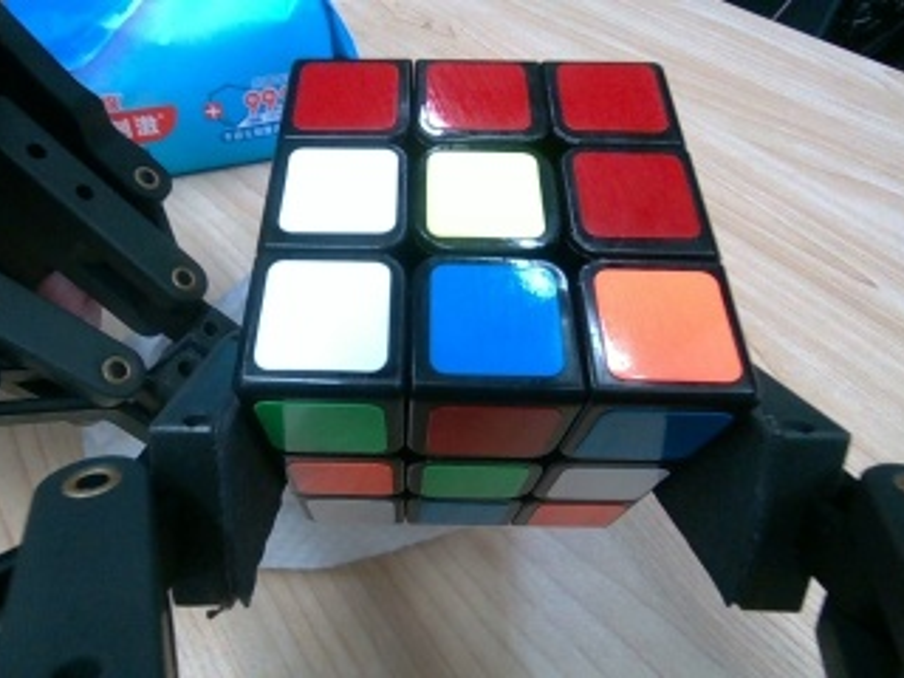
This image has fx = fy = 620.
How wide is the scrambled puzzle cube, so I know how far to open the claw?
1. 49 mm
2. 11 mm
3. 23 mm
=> 1
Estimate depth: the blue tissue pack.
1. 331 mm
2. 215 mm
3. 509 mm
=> 2
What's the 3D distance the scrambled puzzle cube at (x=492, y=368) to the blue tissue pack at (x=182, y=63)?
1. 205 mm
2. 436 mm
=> 1
